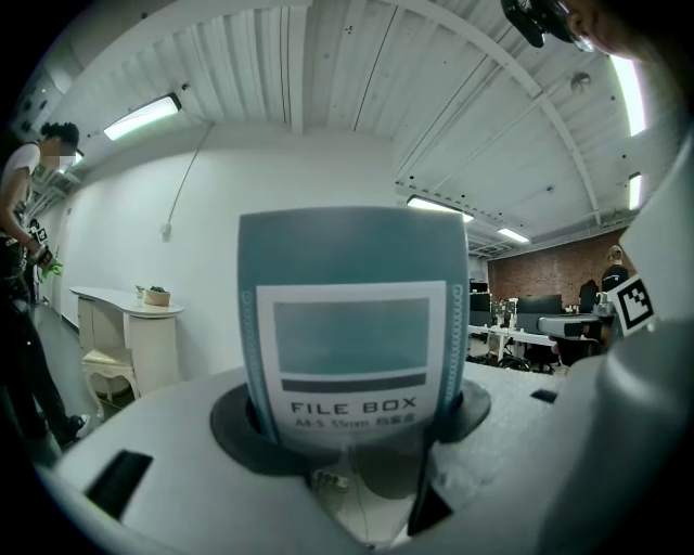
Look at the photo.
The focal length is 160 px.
1. Between the surface at [409, 172] and the surface at [211, 254], which is nearer the lens?
surface at [211, 254]
2. Between the surface at [207, 348] and the surface at [350, 166], which is nearer the lens?
surface at [207, 348]
3. Tell me the distance from the viewpoint to the surface at [328, 157]. Use meters.
1.23
4. The surface at [370, 204] closer than 0.89 metres to the lens?
No
5. what is distance of the surface at [235, 153] to the camera
Use meters.
1.05
